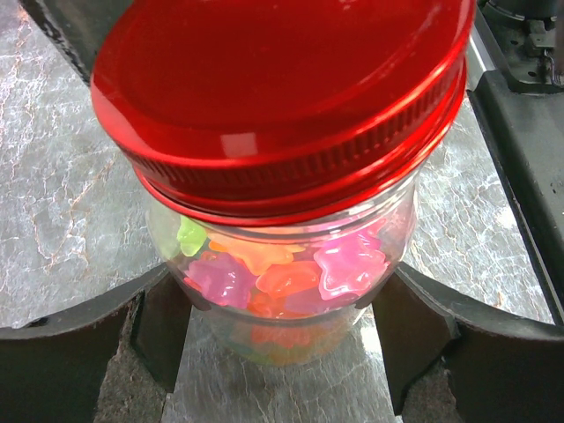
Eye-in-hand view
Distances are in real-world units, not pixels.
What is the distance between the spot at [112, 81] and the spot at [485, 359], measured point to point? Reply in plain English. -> Around 7.9 cm.
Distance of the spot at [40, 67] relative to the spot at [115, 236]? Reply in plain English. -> They're about 17.5 cm apart.
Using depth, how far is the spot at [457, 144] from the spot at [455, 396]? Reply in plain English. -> Approximately 19.2 cm.
